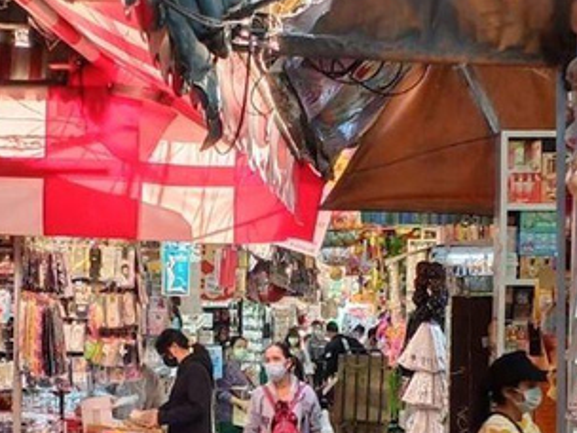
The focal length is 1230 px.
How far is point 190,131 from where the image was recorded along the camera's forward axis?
8765 millimetres

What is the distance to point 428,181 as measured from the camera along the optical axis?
32.0 ft

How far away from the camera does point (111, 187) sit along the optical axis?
8436mm

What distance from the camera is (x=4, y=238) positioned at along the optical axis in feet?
30.7

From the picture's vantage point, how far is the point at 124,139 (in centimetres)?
858

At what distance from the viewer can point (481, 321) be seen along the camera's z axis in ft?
26.6

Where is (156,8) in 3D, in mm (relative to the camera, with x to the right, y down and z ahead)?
(-345, -541, 3219)

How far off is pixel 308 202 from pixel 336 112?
0.97 metres

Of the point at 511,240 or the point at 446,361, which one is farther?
the point at 446,361

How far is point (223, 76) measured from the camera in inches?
195

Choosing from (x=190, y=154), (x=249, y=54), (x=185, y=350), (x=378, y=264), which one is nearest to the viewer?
(x=249, y=54)

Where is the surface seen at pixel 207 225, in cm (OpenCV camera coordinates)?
(-57, 6, 866)

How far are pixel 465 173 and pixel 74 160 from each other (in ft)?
10.2

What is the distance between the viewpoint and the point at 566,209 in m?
4.94

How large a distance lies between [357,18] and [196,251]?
10.5 m

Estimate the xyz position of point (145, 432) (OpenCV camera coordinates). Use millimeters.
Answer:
(-1279, 1921, 10822)

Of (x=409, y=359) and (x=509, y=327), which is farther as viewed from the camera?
(x=409, y=359)

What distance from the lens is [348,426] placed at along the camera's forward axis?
1639cm

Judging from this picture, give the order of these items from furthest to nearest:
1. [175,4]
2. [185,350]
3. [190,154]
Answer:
[185,350]
[190,154]
[175,4]

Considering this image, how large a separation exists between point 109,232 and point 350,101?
213 centimetres

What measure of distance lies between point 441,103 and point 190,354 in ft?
11.3

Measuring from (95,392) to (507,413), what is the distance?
610cm

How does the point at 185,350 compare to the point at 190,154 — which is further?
the point at 185,350
